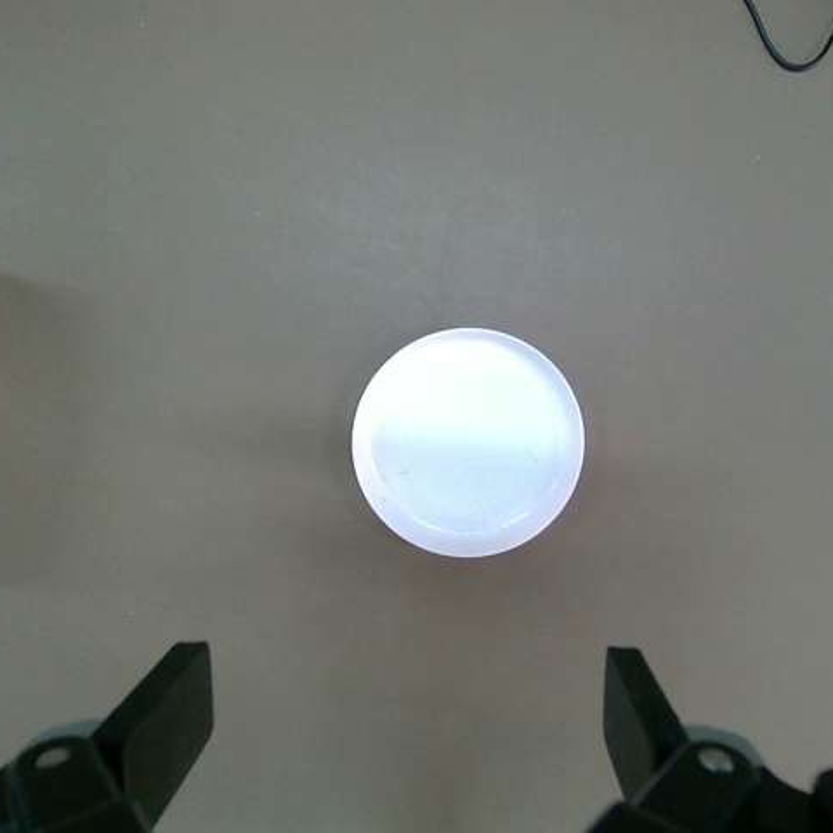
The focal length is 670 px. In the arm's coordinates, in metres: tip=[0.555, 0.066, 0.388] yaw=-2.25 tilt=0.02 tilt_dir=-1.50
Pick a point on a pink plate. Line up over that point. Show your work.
Pink plate: at (469, 441)
Going straight down, the gripper lands at: (435, 443)
Offset right in the image ≈ 0.028 m
Offset up in the image ≈ 0.001 m
Image right, in the arm's axes = (cos(yaw), sin(yaw)) = (cos(-2.25), sin(-2.25)) = (-0.628, -0.778)
Image up, in the arm's axes = (-sin(yaw), cos(yaw)) = (0.778, -0.628)
Move = offset right * image right + offset up * image up = 0.028 * (-0.628, -0.778) + 0.001 * (0.778, -0.628) = (-0.017, -0.022) m
Target = tip + move = (0.555, 0.066) + (-0.017, -0.022) = (0.538, 0.044) m
Length of the move = sqrt((-0.017)^2 + (-0.022)^2) = 0.028 m
Lined up before moving (within 0.02 m)? 0.028 >= 0.02, so no
